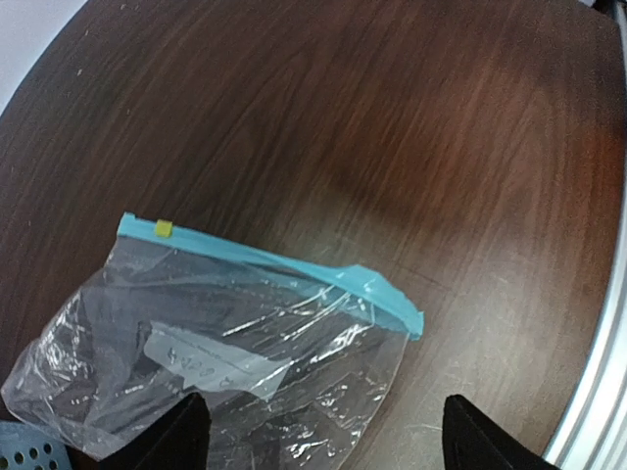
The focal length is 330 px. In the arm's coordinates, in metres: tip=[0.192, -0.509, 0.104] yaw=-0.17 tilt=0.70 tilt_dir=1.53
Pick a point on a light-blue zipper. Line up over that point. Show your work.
Light-blue zipper: pixel (364, 283)
Going straight down, the gripper lands at: (342, 378)
Error right in the picture ≈ 0.013 m
Error up in the picture ≈ 0.053 m
Picture right, in the arm's axes = (cos(yaw), sin(yaw)) = (cos(-0.17), sin(-0.17)) = (0.986, -0.169)
Picture up, in the arm's axes = (-sin(yaw), cos(yaw)) = (0.169, 0.986)
Move = error right × picture right + error up × picture up = 0.013 × (0.986, -0.169) + 0.053 × (0.169, 0.986) = (0.022, 0.050) m
Target = tip + move = (0.192, -0.509) + (0.022, 0.050) = (0.214, -0.459) m
Length of the move = √(0.022² + 0.050²) = 0.055 m
Already lined up (within 0.02 m)? 0.055 ≥ 0.02, so no
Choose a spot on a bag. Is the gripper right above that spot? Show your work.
Bag: pixel (290, 345)
Going straight down, the gripper lands at: (342, 378)
Error right in the picture ≈ -0.031 m
Error up in the picture ≈ 0.019 m
Picture right, in the arm's axes = (cos(yaw), sin(yaw)) = (cos(-0.17), sin(-0.17)) = (0.986, -0.169)
Picture up, in the arm's axes = (-sin(yaw), cos(yaw)) = (0.169, 0.986)
Move = error right × picture right + error up × picture up = -0.031 × (0.986, -0.169) + 0.019 × (0.169, 0.986) = (-0.027, 0.024) m
Target = tip + move = (0.192, -0.509) + (-0.027, 0.024) = (0.165, -0.485) m
Length of the move = √((-0.027)² + 0.024²) = 0.036 m
Lined up (within 0.02 m)? 0.036 ≥ 0.02, so no
